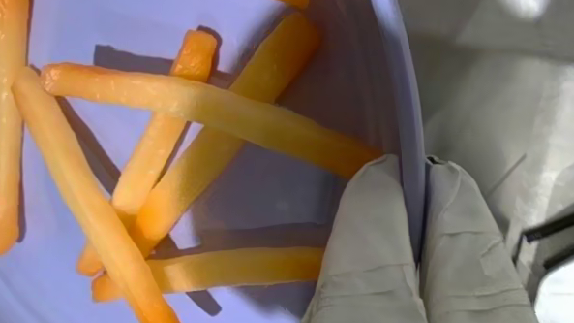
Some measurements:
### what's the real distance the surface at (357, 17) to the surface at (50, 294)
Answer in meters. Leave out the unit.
0.151

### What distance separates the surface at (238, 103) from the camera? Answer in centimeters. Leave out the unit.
15.3

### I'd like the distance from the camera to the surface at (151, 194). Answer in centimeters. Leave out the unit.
17.7

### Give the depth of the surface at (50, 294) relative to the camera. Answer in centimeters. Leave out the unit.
22.6

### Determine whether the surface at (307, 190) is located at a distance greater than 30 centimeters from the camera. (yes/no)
No.

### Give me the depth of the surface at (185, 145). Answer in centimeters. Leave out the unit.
17.4

